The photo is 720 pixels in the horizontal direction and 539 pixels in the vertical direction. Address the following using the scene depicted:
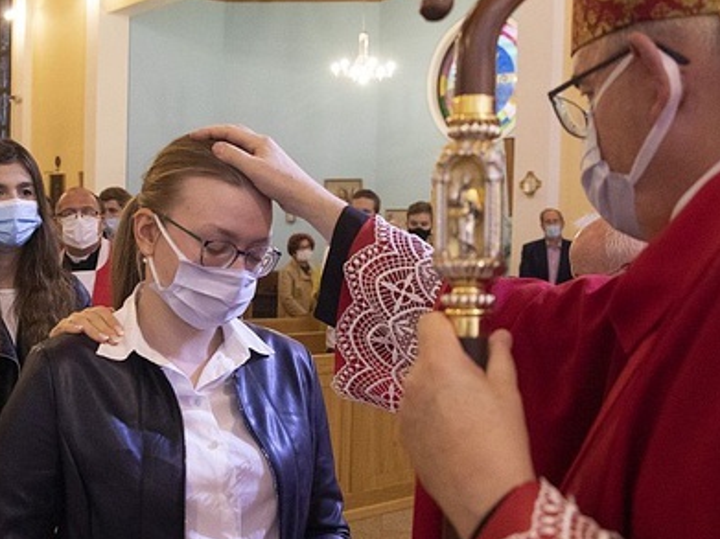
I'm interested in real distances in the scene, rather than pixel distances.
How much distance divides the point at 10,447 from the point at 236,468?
37 cm

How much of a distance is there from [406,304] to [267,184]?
0.98 feet

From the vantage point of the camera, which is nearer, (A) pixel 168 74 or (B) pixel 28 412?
(B) pixel 28 412

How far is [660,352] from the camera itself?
0.82 m

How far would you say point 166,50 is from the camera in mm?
12104

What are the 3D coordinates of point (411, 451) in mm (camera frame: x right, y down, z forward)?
(44, 163, 846)

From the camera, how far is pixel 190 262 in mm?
1595

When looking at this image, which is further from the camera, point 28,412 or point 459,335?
point 28,412

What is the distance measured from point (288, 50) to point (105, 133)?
363 centimetres

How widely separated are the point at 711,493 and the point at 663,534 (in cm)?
5

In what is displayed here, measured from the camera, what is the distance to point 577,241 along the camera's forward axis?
7.75ft

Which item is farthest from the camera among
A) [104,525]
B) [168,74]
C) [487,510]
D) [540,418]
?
[168,74]

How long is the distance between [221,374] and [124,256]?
350 mm

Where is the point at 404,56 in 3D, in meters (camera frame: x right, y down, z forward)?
(0.62, -3.11, 13.89)

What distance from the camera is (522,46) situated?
268 inches

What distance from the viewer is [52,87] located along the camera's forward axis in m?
12.1

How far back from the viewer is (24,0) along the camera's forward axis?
42.0ft

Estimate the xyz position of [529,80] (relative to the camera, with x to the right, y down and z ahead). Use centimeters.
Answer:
(116, -132, 675)

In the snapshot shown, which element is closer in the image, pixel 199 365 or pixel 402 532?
pixel 199 365

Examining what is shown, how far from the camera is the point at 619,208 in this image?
1.04 m

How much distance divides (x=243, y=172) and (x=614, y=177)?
0.67 metres

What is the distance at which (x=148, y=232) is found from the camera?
1.66 meters

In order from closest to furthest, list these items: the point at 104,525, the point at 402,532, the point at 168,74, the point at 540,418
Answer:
1. the point at 540,418
2. the point at 104,525
3. the point at 402,532
4. the point at 168,74
